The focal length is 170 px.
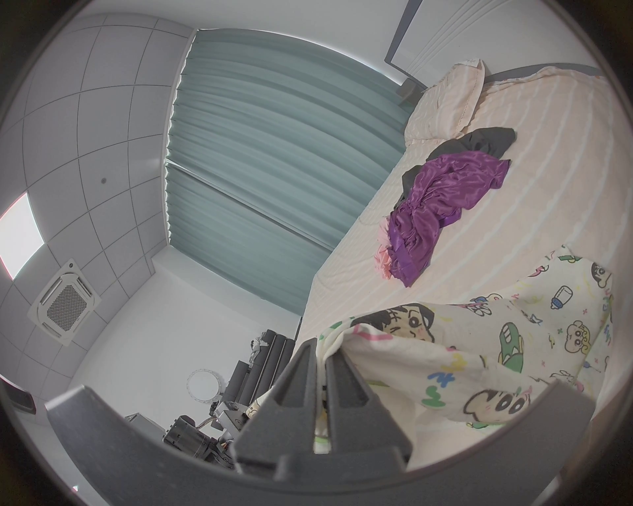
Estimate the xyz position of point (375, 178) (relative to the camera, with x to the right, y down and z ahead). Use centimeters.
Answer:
(56.3, -70.7, 147.7)

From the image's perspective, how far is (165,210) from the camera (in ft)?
7.113

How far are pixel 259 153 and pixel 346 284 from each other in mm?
1510

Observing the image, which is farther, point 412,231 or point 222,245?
point 222,245

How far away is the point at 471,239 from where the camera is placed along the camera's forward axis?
0.322m

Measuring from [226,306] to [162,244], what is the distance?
67.10 inches

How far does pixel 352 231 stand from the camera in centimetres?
137.8

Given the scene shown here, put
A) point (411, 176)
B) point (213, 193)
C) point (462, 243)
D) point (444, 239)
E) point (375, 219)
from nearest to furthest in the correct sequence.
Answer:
point (462, 243) < point (444, 239) < point (411, 176) < point (375, 219) < point (213, 193)

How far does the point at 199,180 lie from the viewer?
1786 mm

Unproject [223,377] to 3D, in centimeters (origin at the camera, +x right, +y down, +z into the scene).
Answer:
(-140.4, 187.3, 203.3)

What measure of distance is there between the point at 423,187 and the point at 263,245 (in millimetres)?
2047

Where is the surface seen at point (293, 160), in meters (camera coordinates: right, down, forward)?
(-0.217, -0.902, 1.517)

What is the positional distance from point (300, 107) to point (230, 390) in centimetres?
323.6

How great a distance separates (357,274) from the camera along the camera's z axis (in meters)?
0.861

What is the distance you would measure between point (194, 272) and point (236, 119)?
2500 millimetres

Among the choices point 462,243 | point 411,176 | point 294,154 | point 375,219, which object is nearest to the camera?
point 462,243

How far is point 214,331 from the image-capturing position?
7.881ft

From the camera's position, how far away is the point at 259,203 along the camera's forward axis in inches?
72.82

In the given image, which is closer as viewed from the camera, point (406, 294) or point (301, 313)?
point (406, 294)

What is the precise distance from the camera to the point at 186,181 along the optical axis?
182.5 centimetres

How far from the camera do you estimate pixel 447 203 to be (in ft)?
1.296

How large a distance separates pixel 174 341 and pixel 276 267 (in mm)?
2057

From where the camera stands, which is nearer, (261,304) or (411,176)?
(411,176)
